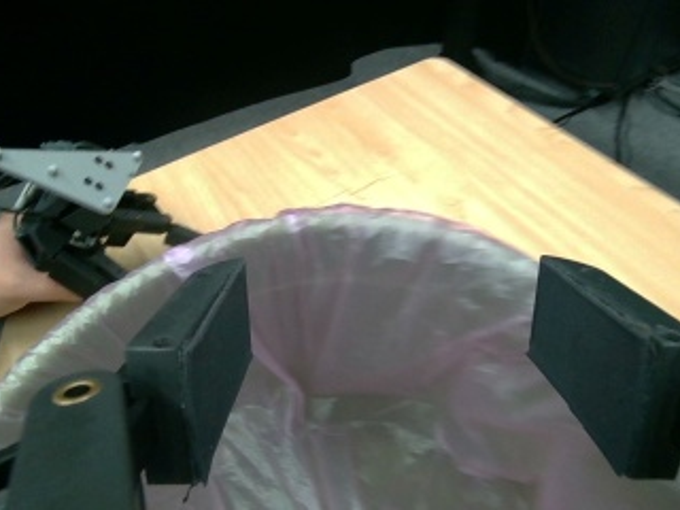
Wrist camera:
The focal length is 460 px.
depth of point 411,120 540 millimeters
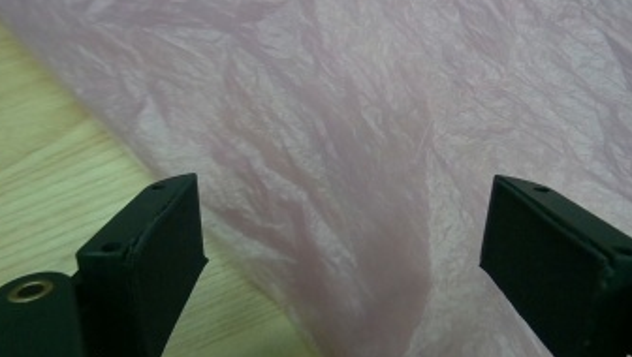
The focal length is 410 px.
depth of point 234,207 127 millimeters
